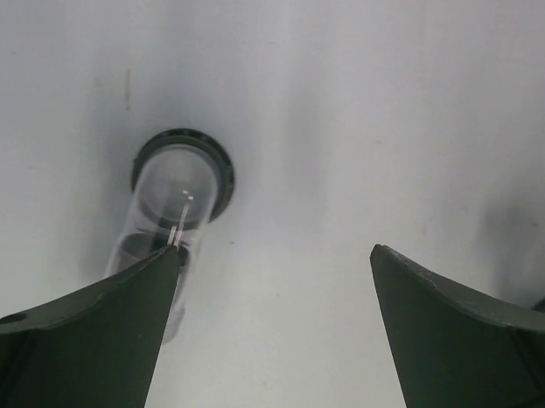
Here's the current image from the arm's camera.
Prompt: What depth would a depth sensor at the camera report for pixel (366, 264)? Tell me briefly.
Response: Roughly 26.2 cm.

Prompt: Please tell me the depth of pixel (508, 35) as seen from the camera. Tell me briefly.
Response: 24.7 cm from the camera.

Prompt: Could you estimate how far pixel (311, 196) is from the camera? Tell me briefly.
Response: It's roughly 24.6 cm from the lens.

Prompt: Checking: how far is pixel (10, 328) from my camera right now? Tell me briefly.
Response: Somewhere near 6.8 cm.

